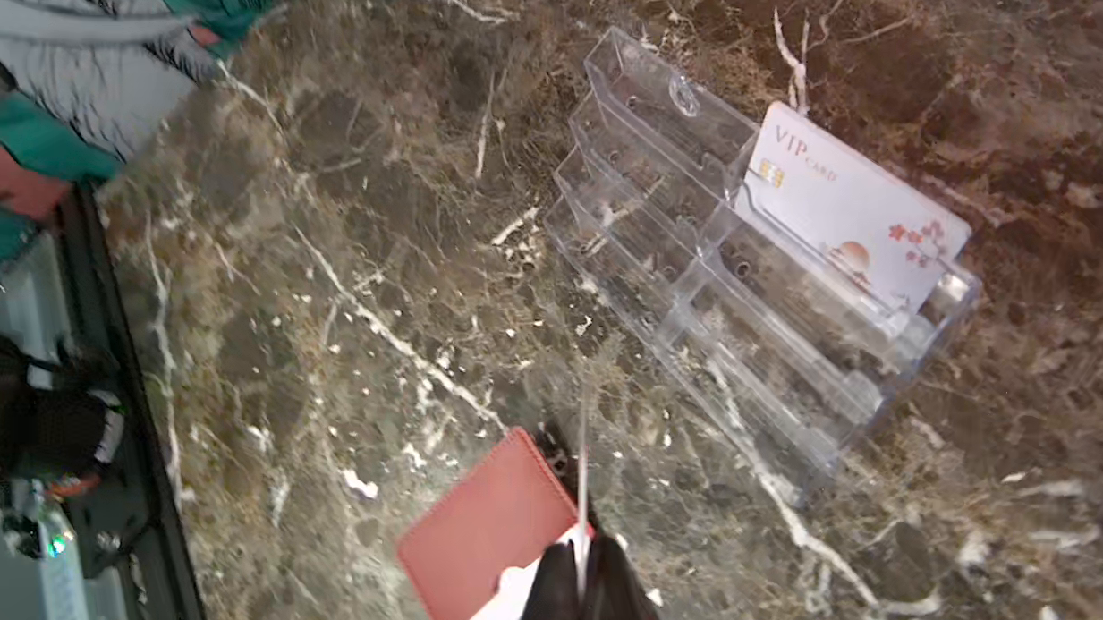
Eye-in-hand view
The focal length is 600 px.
> Before I do anything, I need to know how wide the card at pixel [859, 216] is. Give it in metres.
Something like 0.042 metres.
